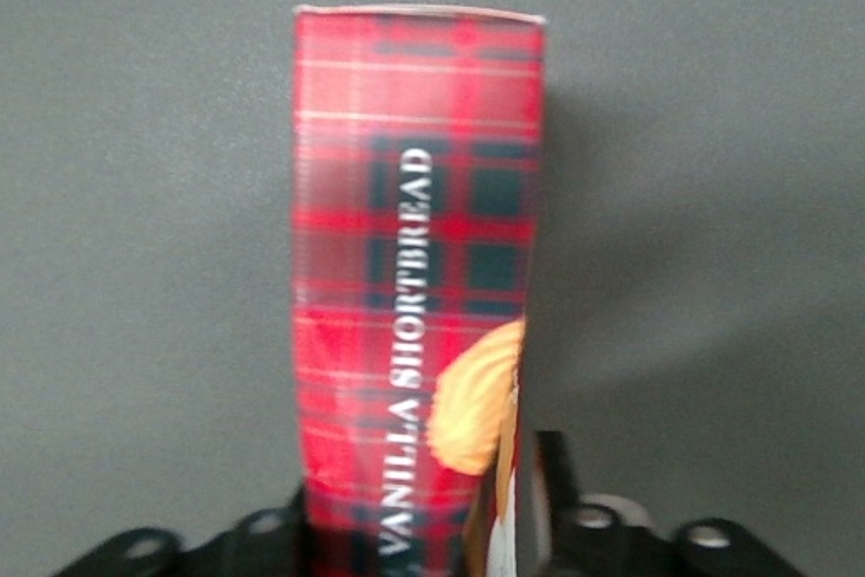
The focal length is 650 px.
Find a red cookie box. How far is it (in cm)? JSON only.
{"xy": [414, 292], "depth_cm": 10.4}
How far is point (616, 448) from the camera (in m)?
0.21
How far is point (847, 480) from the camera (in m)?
0.20
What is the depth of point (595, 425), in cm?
20.6
